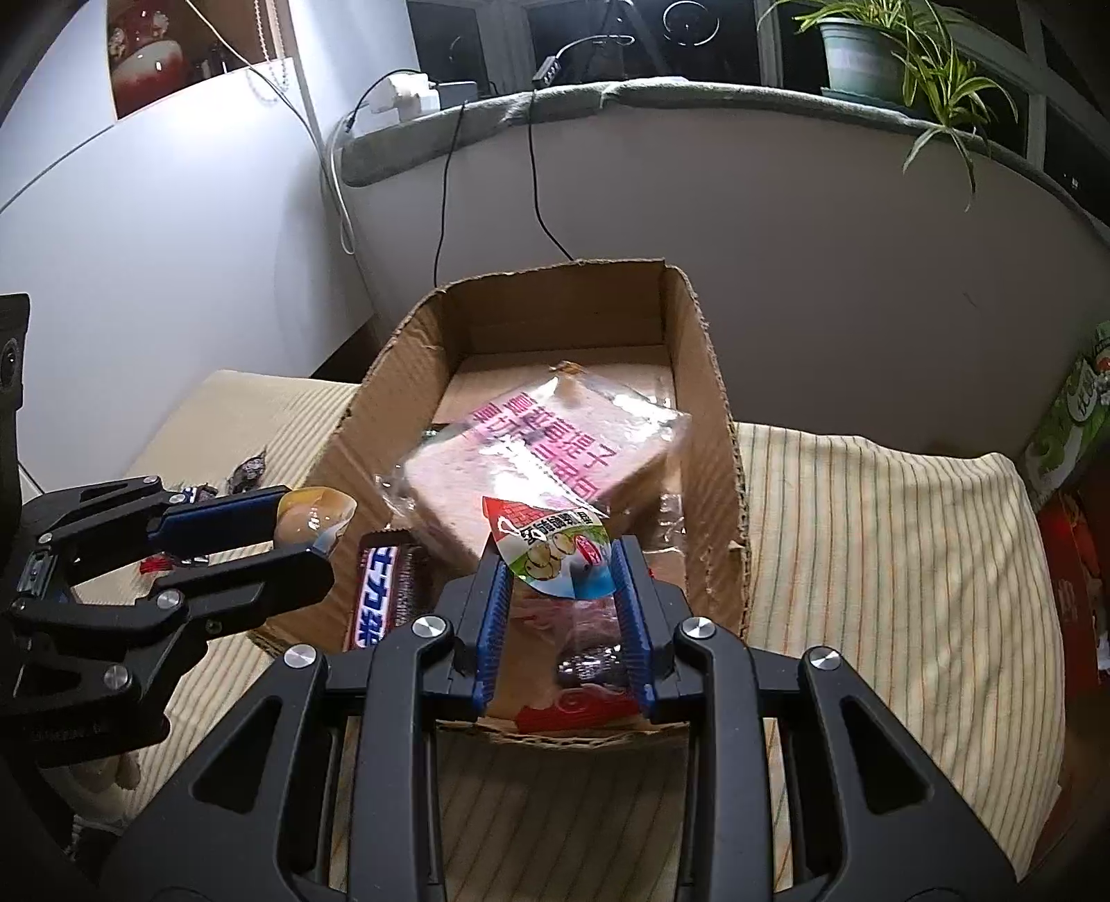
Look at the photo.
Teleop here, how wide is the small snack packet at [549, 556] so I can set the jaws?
approximately 0.030m

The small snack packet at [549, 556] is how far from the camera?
approximately 0.106m

